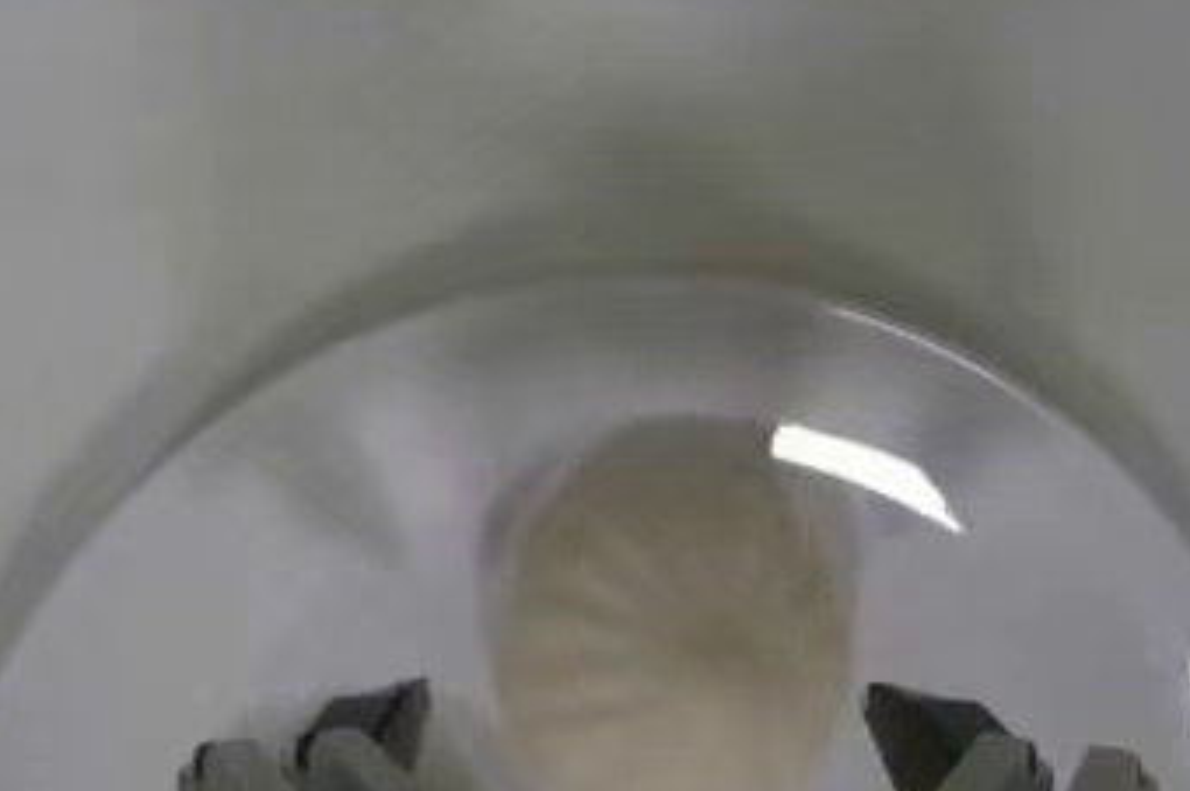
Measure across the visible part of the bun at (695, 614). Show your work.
True size: about 8.5 cm
Edges: (491, 614), (852, 614)
Size in pixels = 852 - 491 = 361 px
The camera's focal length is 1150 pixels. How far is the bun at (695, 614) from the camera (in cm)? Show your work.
Distance from the camera = focal length * true size / size in pixels = 1150 * 8.5 / 361 = 27.1 cm
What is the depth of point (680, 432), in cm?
26.1
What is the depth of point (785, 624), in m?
0.267
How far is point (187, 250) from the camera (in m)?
0.257
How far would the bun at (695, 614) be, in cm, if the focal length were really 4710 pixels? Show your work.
Distance from the camera = focal length * true size / size in pixels = 4710 * 8.5 / 361 = 110.9 cm
